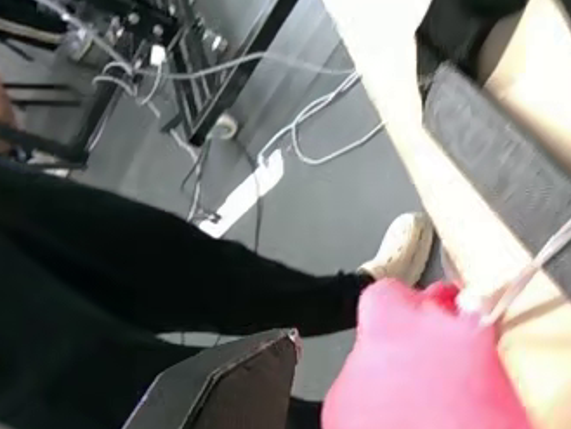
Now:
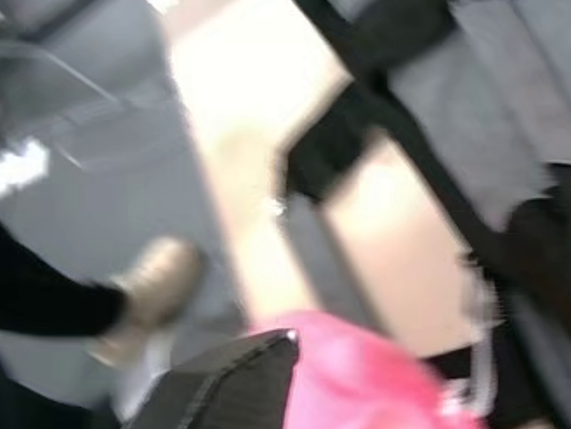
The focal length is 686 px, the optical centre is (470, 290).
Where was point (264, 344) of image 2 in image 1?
on the gripper
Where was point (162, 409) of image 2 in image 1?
on the gripper
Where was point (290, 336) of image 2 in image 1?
on the gripper
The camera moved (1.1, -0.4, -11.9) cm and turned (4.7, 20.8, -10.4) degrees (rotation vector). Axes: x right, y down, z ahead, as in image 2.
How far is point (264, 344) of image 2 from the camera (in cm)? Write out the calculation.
In image 1: it moves with the camera, so can't triangulate
Depth by eye ≈ 9.1 cm
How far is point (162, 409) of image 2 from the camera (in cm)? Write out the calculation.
In image 1: it moves with the camera, so can't triangulate
Depth by eye ≈ 7.1 cm
